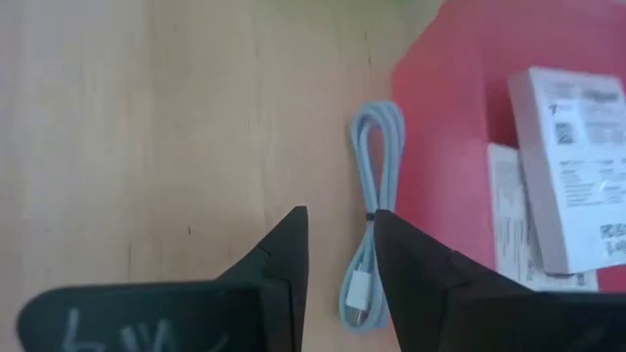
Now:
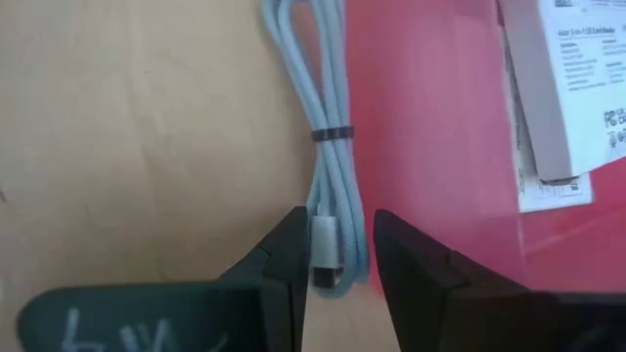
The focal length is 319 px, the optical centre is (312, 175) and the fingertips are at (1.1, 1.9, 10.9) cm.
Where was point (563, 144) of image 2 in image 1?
[563, 246]
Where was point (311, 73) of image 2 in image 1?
[374, 173]
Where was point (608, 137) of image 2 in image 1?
[606, 245]
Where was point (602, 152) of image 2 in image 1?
[599, 256]
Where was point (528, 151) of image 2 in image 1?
[536, 248]
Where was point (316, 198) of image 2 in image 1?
[359, 259]
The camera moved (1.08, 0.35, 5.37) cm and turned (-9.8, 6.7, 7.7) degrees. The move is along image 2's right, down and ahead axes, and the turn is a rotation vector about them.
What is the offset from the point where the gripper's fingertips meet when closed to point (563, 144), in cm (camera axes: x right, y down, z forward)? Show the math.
Same point in image 1: (563, 246)
Lens distortion: small
Corrected for the turn = (563, 246) rotated by (9.8, -6.7, -7.7) degrees = (508, 159)
Disparity in x = 508 - 563 = -55 px
Pixels from centre = 508 - 312 = 196 px
Depth = (focal length × move right - pixels from centre × move ahead) / disparity = (319 × 1.08 - 196 × 5.37) / (-55) = (344.52 - 1052.52) / (-55) = -708 / (-55) = 12.9 cm
Right of the camera = (x - centre x) × depth / focal length = (563 - 312) × 12.9 / 319 = 10.2 cm
Down from the camera = (y - centre y) × depth / focal length = (144 - 175) × 12.9 / 319 = -1.3 cm
Offset = (right, down, depth) - fingertips = (10.2, -1.3, 12.9) - (1.1, 1.9, 10.9) = (9.1, -3.2, 2.0) cm
Between the fingers? no
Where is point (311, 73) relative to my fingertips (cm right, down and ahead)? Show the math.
Same point in image 1: (374, 173)
Lens distortion: small
Corrected for the turn = (374, 173) rotated by (9.8, -6.7, -7.7) degrees = (332, 113)
Disparity in y = 113 - 73 = 40 px
Pixels from centre = 113 - 175 = -62 px
Depth = (focal length × move down - pixels from centre × move ahead) / disparity = (319 × 0.35 - (-62) × 5.37) / 40 = (111.65 - (-332.94)) / 40 = 444.59 / 40 = 11.1 cm
Right of the camera = (x - centre x) × depth / focal length = (311 - 312) × 11.1 / 319 = 0.0 cm
Down from the camera = (y - centre y) × depth / focal length = (73 - 175) × 11.1 / 319 = -3.5 cm
Offset = (right, down, depth) - fingertips = (0.0, -3.5, 11.1) - (1.1, 1.9, 10.9) = (-1.1, -5.4, 0.2) cm
Between the fingers? no
